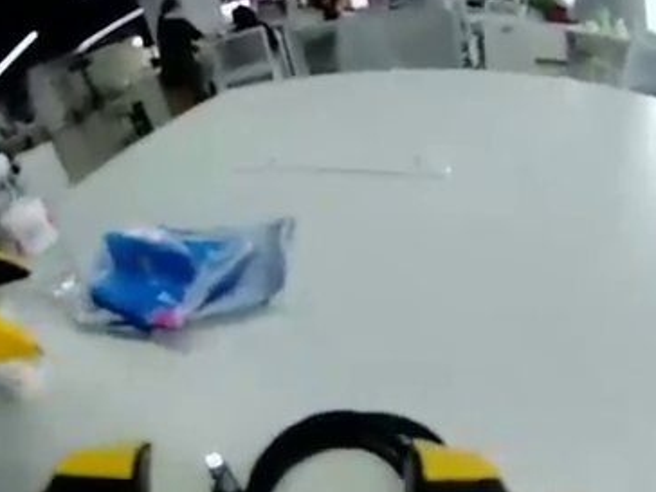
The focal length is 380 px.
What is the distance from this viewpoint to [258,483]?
160 millimetres

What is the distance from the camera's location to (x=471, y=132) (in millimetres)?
495

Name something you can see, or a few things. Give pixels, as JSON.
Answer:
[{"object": "blue packet", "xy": [182, 274]}]

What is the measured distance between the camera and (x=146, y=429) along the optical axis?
0.20 m

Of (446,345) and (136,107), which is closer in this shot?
(446,345)

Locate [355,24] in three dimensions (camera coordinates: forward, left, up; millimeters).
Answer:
(1235, -132, 827)

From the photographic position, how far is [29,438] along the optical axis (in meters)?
0.20

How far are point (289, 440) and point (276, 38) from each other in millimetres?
3159

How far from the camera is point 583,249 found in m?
0.27

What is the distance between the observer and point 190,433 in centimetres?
20.0

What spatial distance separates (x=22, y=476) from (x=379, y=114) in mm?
668

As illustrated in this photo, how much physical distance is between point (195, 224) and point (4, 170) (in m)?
0.23

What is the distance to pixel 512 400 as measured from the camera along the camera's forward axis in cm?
18.5

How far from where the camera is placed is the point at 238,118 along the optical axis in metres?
0.78

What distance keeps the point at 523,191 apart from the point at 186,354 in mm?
351

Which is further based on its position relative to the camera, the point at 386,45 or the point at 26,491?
the point at 386,45

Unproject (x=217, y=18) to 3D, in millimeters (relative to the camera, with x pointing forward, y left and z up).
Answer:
(4735, 1496, 3449)

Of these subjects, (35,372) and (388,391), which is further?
(35,372)
